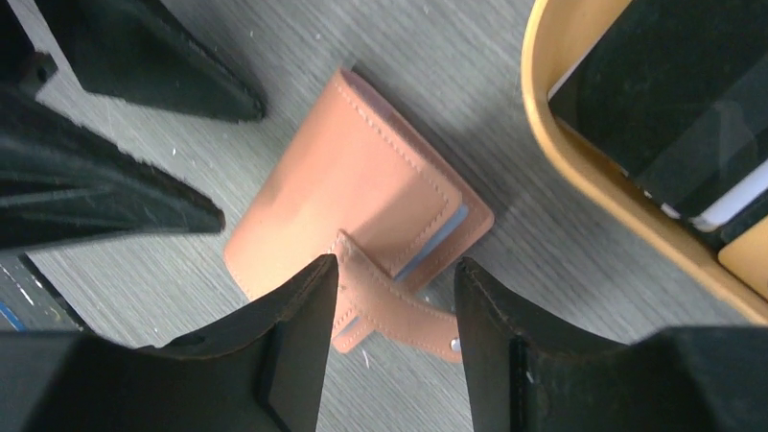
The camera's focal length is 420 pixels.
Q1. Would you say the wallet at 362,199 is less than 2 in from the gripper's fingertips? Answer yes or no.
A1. Yes.

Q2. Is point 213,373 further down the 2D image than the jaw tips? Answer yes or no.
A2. Yes.

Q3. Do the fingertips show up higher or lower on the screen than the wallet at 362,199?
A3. Lower.

